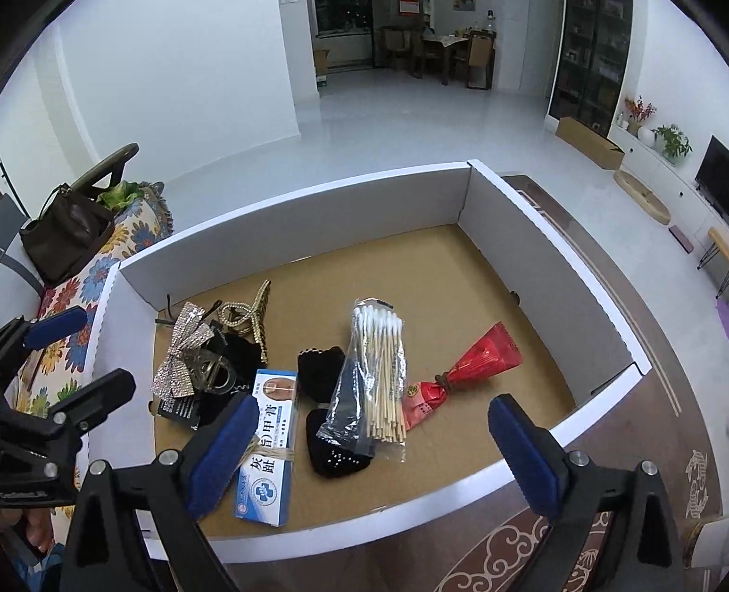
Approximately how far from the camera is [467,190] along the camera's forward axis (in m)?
0.400

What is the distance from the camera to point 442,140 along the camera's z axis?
202.9cm

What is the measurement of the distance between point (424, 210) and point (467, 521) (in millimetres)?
416

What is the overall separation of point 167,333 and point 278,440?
0.265m

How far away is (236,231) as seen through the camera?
1.149 feet

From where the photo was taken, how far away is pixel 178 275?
36.6 centimetres

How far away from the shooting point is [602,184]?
170.3cm

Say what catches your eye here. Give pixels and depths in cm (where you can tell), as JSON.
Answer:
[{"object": "white-walled cardboard box", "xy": [546, 255], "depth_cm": 29.0}, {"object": "black pouch", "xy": [327, 417]}]

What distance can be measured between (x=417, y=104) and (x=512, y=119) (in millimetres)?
1061

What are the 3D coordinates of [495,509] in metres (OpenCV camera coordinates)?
(0.143, 0.231, 0.228)

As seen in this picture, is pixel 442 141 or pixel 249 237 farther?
pixel 442 141

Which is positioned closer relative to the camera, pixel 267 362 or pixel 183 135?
pixel 267 362

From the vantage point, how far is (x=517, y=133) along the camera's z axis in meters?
2.206

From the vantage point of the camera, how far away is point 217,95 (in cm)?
140.8

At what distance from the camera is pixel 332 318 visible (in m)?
0.374

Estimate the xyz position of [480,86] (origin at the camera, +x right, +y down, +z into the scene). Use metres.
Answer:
(1.646, -3.081, 3.160)

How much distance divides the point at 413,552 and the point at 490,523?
89mm

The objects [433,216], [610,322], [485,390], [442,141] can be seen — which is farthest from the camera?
[442,141]
